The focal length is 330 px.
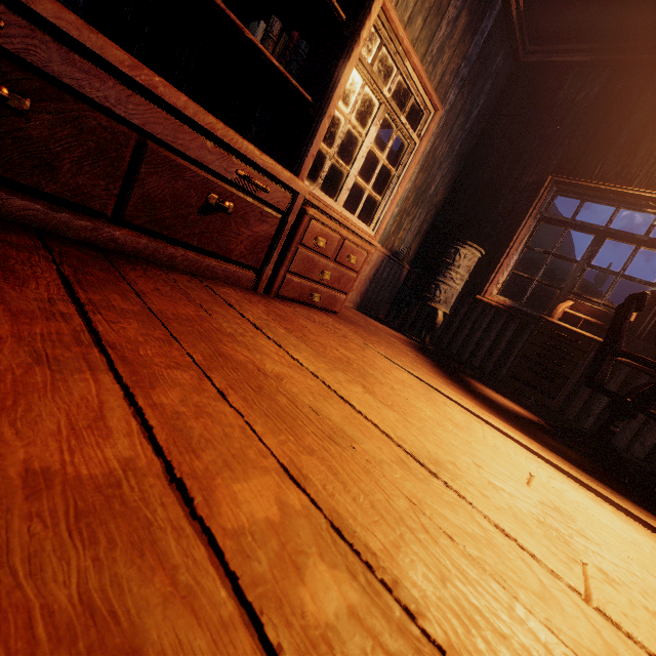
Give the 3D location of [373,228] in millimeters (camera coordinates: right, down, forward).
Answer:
(536, -1175, 3857)

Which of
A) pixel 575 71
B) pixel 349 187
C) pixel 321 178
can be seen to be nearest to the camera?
pixel 321 178

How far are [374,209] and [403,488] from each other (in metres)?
3.53

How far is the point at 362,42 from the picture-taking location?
2.06 meters

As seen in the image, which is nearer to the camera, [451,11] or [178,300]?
[178,300]

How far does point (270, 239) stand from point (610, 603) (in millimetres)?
2177

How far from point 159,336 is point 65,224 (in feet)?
3.10

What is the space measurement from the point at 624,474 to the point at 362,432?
251cm

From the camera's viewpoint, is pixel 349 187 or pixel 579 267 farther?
pixel 579 267

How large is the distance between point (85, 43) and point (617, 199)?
461cm

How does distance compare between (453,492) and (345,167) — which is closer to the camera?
(453,492)

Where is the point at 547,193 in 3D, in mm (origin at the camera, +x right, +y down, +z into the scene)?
(2601, -1595, 3881)

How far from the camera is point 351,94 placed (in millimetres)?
5383

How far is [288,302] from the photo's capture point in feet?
8.21

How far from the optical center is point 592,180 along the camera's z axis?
3.69m

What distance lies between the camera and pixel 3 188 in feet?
4.21

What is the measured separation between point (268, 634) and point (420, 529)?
1.38 ft

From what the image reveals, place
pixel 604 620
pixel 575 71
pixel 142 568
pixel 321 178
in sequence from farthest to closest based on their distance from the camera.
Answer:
pixel 575 71 > pixel 321 178 > pixel 604 620 > pixel 142 568

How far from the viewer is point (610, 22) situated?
3480mm

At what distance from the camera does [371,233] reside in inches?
151

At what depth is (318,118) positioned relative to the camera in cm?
212

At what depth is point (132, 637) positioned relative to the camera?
0.33m

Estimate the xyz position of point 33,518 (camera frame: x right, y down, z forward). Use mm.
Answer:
(-349, 225, 388)
